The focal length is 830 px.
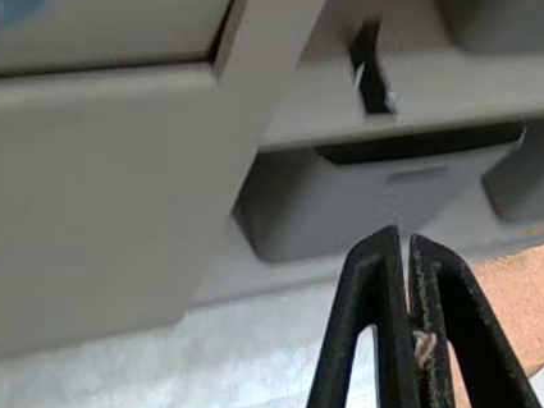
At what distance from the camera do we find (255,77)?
609 mm

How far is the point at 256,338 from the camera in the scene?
1121 mm

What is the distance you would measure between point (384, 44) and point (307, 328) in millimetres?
478

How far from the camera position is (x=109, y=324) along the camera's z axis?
102.9 centimetres

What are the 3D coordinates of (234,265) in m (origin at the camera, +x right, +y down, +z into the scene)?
(-0.050, 0.084, 1.126)

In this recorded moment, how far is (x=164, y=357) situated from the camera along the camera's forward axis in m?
1.079

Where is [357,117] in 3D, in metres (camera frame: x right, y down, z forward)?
(0.077, -0.076, 0.755)

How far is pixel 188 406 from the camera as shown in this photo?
1.057 meters

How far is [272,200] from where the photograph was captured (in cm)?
101.8

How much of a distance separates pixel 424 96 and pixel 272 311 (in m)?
0.461

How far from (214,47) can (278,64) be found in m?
0.046

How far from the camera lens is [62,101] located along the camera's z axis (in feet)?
1.843

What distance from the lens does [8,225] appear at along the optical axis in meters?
0.705

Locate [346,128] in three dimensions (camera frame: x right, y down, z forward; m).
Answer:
(0.066, -0.066, 0.751)

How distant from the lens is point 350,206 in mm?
994
